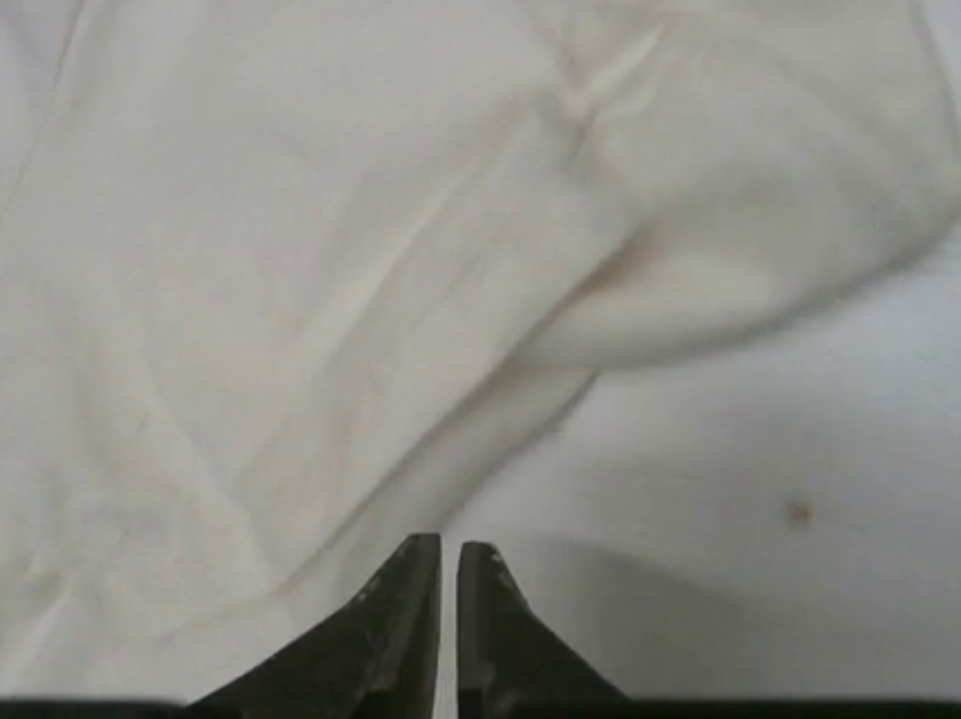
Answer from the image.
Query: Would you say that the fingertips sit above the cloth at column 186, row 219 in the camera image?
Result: No.
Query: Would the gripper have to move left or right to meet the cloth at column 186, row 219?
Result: The cloth at column 186, row 219? left.
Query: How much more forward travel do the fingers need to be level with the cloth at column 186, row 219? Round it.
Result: The cloth at column 186, row 219: 12 centimeters.
